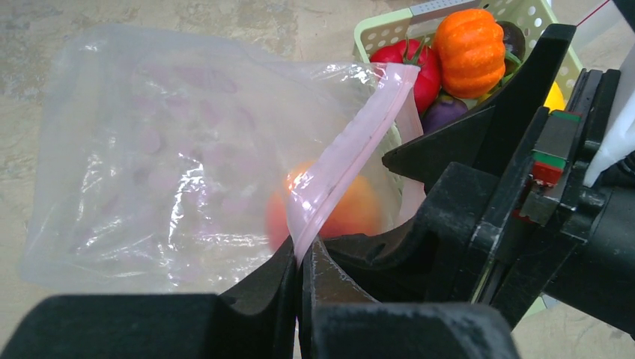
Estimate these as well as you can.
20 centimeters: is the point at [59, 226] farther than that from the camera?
Yes.
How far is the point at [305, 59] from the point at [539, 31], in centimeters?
~25.5 centimeters.
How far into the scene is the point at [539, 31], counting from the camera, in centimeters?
~33.7 centimeters.
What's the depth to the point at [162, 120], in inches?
~13.1 inches.
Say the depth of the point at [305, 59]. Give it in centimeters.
~37.9 centimeters.
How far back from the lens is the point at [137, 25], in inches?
~14.5 inches.
